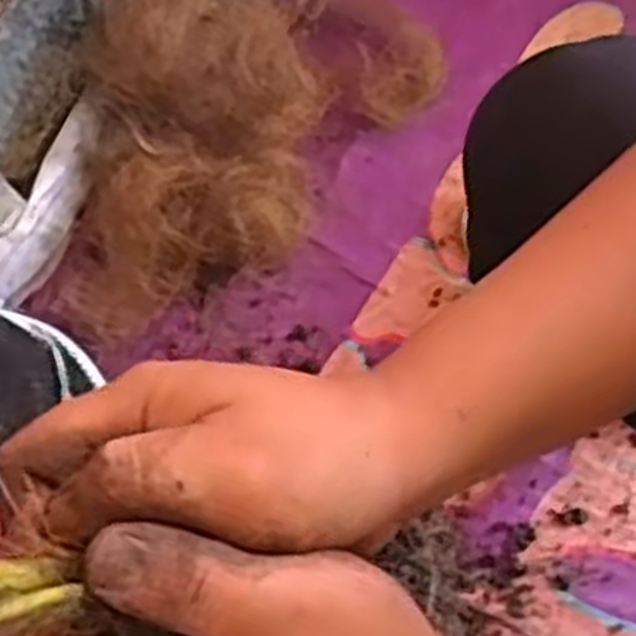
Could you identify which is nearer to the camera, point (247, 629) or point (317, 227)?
point (247, 629)

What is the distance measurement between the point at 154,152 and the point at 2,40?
0.156 m

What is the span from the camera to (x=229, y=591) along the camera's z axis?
274 millimetres

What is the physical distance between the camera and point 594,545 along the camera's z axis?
0.836 m

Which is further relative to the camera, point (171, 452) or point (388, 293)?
point (388, 293)

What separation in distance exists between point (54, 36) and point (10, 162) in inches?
4.95

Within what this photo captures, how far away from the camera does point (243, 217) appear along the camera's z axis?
891mm

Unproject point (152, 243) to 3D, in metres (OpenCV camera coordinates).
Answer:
(-0.135, -0.064, 0.901)

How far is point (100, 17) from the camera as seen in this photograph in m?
0.979

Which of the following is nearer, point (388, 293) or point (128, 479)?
point (128, 479)

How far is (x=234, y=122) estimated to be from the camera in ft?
2.974

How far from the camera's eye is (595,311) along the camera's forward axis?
0.319m

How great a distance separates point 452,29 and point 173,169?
0.343 m

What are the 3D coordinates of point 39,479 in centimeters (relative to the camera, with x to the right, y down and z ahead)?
(-7.4, 4.2, 30.4)

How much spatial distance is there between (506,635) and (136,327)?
394 mm

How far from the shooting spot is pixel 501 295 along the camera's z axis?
328mm

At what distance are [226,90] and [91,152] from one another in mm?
147

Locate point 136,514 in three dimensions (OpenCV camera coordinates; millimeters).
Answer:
(-44, 48, 279)

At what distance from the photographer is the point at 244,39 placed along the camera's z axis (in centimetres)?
90.6

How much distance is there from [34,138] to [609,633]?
0.672 m

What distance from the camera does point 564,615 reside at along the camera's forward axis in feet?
2.702
